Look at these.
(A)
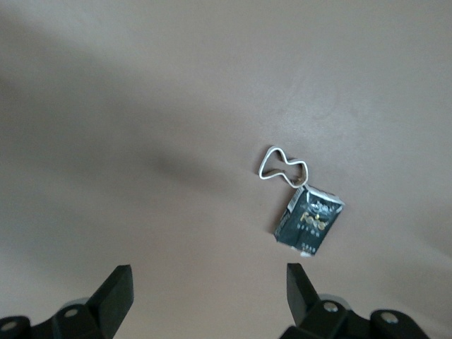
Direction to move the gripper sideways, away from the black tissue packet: left.
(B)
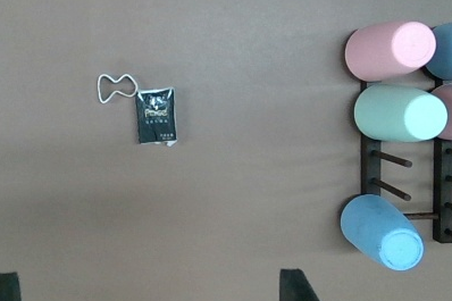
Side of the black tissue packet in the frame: left.
